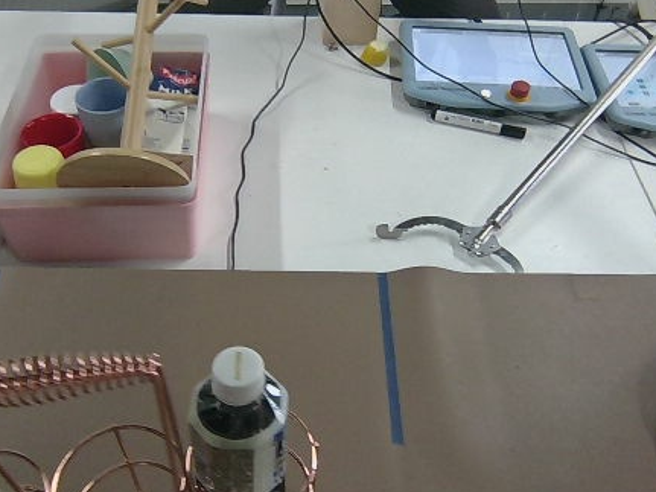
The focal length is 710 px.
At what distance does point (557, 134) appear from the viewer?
3.524ft

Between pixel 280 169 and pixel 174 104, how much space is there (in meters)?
0.17

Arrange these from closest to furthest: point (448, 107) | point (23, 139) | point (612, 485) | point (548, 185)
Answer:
point (612, 485)
point (23, 139)
point (548, 185)
point (448, 107)

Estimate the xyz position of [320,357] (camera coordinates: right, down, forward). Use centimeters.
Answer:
(-0.7, 10.5, 67.0)

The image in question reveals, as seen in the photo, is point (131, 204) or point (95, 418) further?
point (131, 204)

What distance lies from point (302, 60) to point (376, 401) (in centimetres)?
71.1

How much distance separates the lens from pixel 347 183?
3.221 feet

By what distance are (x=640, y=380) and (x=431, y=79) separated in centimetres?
59.5

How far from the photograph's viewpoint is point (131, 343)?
670 millimetres

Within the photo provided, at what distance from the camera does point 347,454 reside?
605mm

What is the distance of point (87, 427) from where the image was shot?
0.61 m

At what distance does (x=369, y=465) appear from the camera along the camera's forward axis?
59.9 cm

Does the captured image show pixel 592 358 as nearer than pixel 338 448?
No

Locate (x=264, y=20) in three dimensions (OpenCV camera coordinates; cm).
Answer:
(-11.4, -40.3, 126.0)

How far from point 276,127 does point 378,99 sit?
175 mm

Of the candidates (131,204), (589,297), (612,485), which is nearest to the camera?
(612,485)

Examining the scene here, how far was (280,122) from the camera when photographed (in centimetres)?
106.7

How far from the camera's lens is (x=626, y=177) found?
1.02 metres

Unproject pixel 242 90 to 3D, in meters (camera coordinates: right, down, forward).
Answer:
(-0.135, -0.246, 1.116)

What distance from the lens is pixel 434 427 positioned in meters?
0.63

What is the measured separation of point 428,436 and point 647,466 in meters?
0.19

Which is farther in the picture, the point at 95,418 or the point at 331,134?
the point at 331,134

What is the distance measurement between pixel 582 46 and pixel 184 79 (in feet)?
2.23
